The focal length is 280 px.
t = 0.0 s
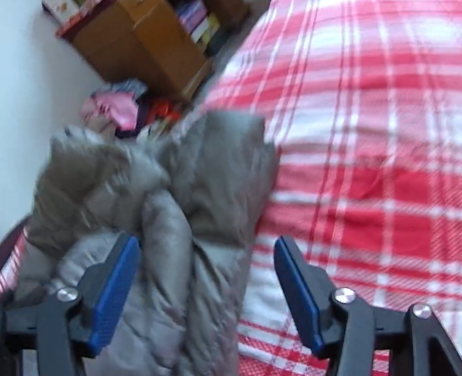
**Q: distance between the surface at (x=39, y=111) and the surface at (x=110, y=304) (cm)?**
171.4 cm

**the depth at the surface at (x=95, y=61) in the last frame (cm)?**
150.1 cm

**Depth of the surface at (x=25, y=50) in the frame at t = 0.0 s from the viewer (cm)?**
119.5 cm

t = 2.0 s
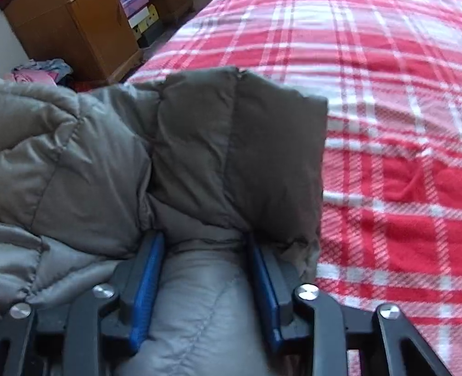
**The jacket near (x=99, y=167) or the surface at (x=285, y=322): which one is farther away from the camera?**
The jacket near (x=99, y=167)

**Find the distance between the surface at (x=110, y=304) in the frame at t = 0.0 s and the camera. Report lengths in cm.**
8.0 cm

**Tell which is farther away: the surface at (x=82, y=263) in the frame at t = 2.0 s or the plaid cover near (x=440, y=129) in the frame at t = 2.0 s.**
The plaid cover near (x=440, y=129) in the frame at t = 2.0 s

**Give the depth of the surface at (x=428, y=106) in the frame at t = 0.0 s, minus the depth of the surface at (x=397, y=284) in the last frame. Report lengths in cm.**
9.0 cm

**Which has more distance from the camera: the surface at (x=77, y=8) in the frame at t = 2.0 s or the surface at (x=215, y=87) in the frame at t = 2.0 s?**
The surface at (x=77, y=8) in the frame at t = 2.0 s

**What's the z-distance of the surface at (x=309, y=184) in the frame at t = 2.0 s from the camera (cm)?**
11.3 cm

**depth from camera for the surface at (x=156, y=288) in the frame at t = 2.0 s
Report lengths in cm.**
10.4 cm

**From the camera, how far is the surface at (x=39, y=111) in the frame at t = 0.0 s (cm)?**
133.9 cm

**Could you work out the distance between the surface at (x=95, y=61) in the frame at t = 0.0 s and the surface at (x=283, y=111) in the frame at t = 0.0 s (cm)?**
165.6 cm

